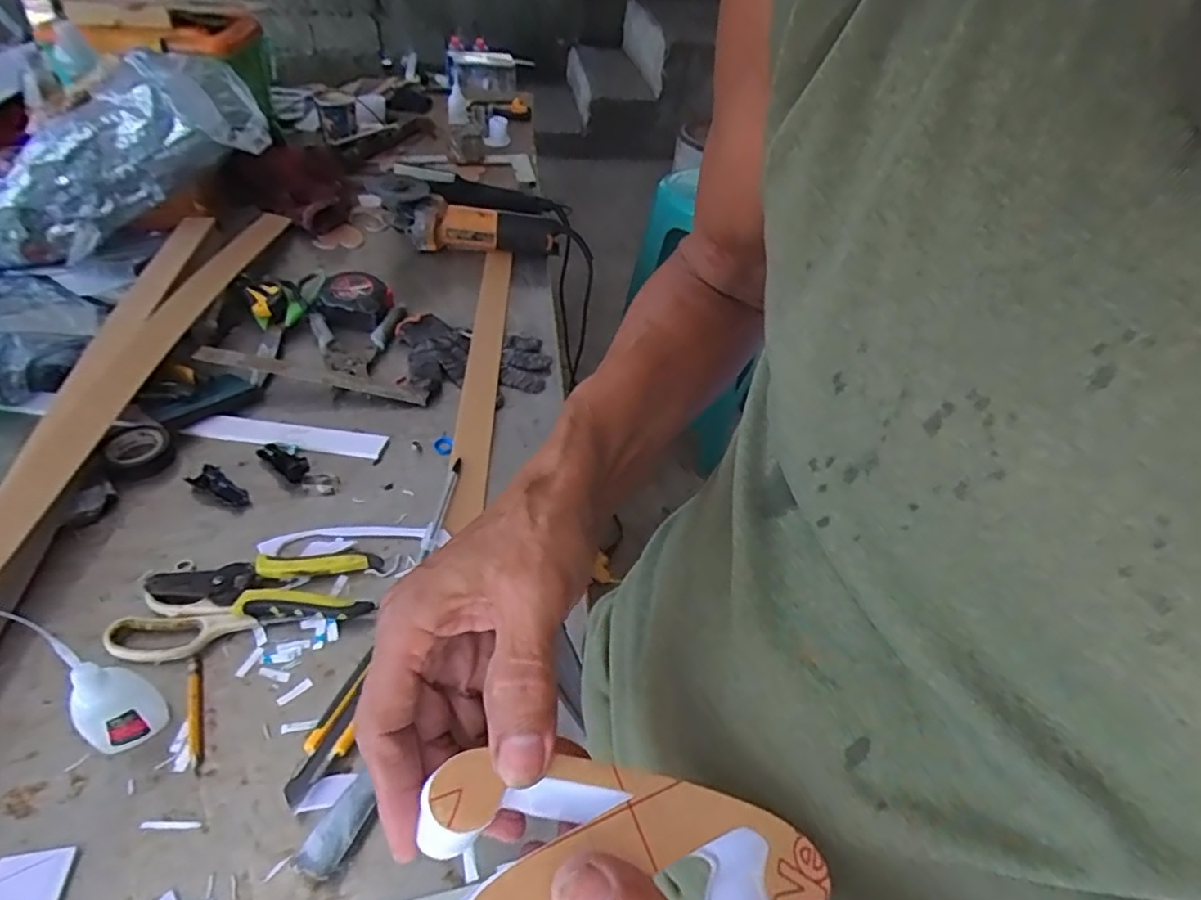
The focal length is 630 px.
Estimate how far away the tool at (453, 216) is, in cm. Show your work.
Edges: (387, 211), (564, 226)
Real size across the line of sight ≈ 27.6 cm
Apparent size = √((564 - 387)² + (226 - 211)²) = 178 px
Distance = focal length × real size / apparent size = 630 × 27.6 / 178 = 97.7 cm
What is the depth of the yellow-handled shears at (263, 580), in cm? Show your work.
Edges: (147, 602), (372, 603)
Real size across the line of sight ≈ 18.7 cm
Apparent size = √((372 - 147)² + (603 - 602)²) = 225 px
Distance = focal length × real size / apparent size = 630 × 18.7 / 225 = 52.4 cm
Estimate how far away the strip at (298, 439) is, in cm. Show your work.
Edges: (195, 423), (384, 450)
Real size across the line of sight ≈ 19.9 cm
Apparent size = √((384 - 195)² + (450 - 423)²) = 191 px
Distance = focal length × real size / apparent size = 630 × 19.9 / 191 = 65.6 cm
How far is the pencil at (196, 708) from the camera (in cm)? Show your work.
Edges: (195, 656), (195, 773)
Real size across the line of sight ≈ 8.2 cm
Apparent size = 773 - 656 = 117 px
Distance = focal length × real size / apparent size = 630 × 8.2 / 117 = 44.2 cm
